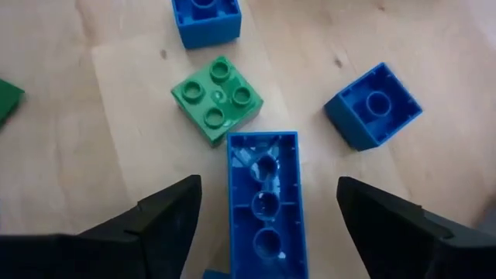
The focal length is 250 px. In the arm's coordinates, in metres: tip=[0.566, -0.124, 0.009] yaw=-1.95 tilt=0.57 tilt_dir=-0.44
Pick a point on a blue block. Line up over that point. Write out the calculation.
Blue block: at (266, 204)
Where the gripper would land: (272, 183)
Offset right in the picture ≈ -0.004 m
Offset up in the picture ≈ -0.008 m
Picture right, in the arm's axes = (cos(yaw), sin(yaw)) = (cos(-1.95), sin(-1.95)) = (-0.370, -0.929)
Picture up, in the arm's axes = (-sin(yaw), cos(yaw)) = (0.929, -0.370)
Move = offset right * picture right + offset up * picture up = -0.004 * (-0.370, -0.929) + (-0.008) * (0.929, -0.370) = (-0.006, 0.007) m
Goal = tip + move = (0.566, -0.124) + (-0.006, 0.007) = (0.560, -0.117) m
Distance to move = sqrt((-0.006)^2 + 0.007^2) = 0.009 m
Already lined up (within 0.02 m)? 0.009 < 0.02, so yes
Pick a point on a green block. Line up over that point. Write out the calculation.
Green block: at (219, 101)
Where the gripper would land: (272, 183)
Offset right in the picture ≈ -0.024 m
Offset up in the picture ≈ 0.035 m
Picture right, in the arm's axes = (cos(yaw), sin(yaw)) = (cos(-1.95), sin(-1.95)) = (-0.370, -0.929)
Picture up, in the arm's axes = (-sin(yaw), cos(yaw)) = (0.929, -0.370)
Move = offset right * picture right + offset up * picture up = -0.024 * (-0.370, -0.929) + 0.035 * (0.929, -0.370) = (0.041, 0.009) m
Goal = tip + move = (0.566, -0.124) + (0.041, 0.009) = (0.607, -0.115) m
Distance to move = sqrt(0.041^2 + 0.009^2) = 0.042 m
Already lined up (within 0.02 m)? 0.042 >= 0.02, so no
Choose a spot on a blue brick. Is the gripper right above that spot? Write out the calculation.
Blue brick: at (207, 18)
Where the gripper would land: (272, 183)
Offset right in the picture ≈ -0.031 m
Offset up in the picture ≈ 0.076 m
Picture right, in the arm's axes = (cos(yaw), sin(yaw)) = (cos(-1.95), sin(-1.95)) = (-0.370, -0.929)
Picture up, in the arm's axes = (-sin(yaw), cos(yaw)) = (0.929, -0.370)
Move = offset right * picture right + offset up * picture up = -0.031 * (-0.370, -0.929) + 0.076 * (0.929, -0.370) = (0.082, 0.001) m
Goal = tip + move = (0.566, -0.124) + (0.082, 0.001) = (0.648, -0.123) m
Distance to move = sqrt(0.082^2 + 0.001^2) = 0.082 m
Lined up (within 0.02 m)? 0.082 >= 0.02, so no
